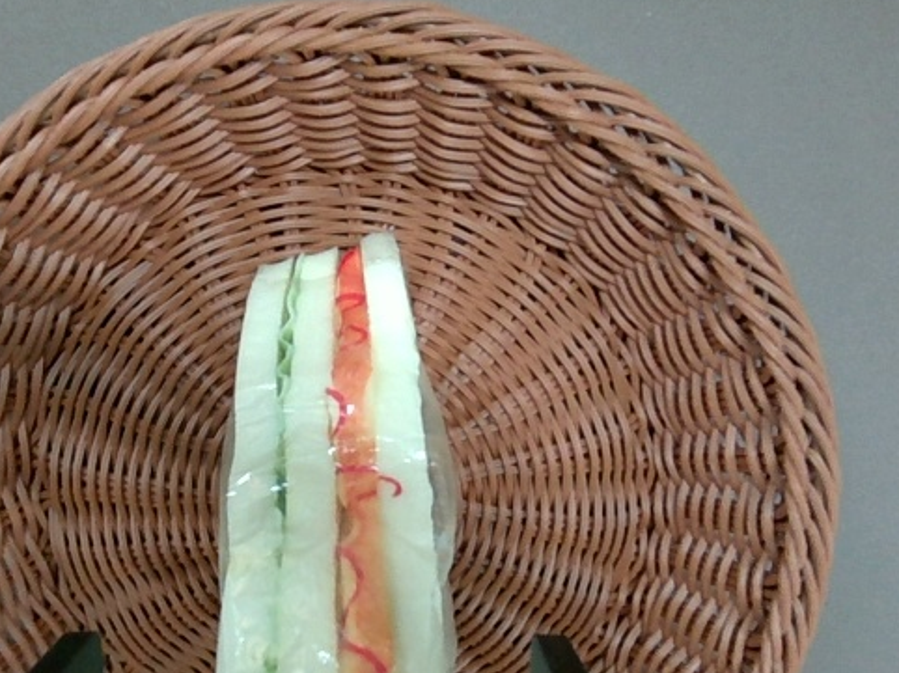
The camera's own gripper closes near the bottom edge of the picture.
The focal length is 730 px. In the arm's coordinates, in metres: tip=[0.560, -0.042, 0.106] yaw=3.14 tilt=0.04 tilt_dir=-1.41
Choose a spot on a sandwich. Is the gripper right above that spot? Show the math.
Sandwich: pixel (331, 537)
Going straight down, the gripper lands at: (322, 645)
Gap right in the image: about 0.002 m
Gap up in the image: about 0.025 m
Image right, in the arm's axes = (cos(yaw), sin(yaw)) = (cos(3.14), sin(3.14)) = (-1.000, 0.002)
Image up, in the arm's axes = (-sin(yaw), cos(yaw)) = (-0.002, -1.000)
Move = gap right * image right + gap up * image up = 0.002 * (-1.000, 0.002) + 0.025 * (-0.002, -1.000) = (-0.002, -0.025) m
Target = tip + move = (0.560, -0.042) + (-0.002, -0.025) = (0.558, -0.067) m
Length of the move = sqrt((-0.002)^2 + (-0.025)^2) = 0.025 m
Lined up (within 0.02 m)? 0.025 >= 0.02, so no
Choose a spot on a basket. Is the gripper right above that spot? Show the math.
Basket: pixel (633, 425)
Going straight down, the gripper lands at: (322, 645)
Gap right in the image: about 0.101 m
Gap up in the image: about 0.036 m
Image right, in the arm's axes = (cos(yaw), sin(yaw)) = (cos(3.14), sin(3.14)) = (-1.000, 0.002)
Image up, in the arm's axes = (-sin(yaw), cos(yaw)) = (-0.002, -1.000)
Move = gap right * image right + gap up * image up = 0.101 * (-1.000, 0.002) + 0.036 * (-0.002, -1.000) = (-0.101, -0.036) m
Target = tip + move = (0.560, -0.042) + (-0.101, -0.036) = (0.459, -0.078) m
Length of the move = sqrt((-0.101)^2 + (-0.036)^2) = 0.107 m
Lined up (within 0.02 m)? 0.107 >= 0.02, so no
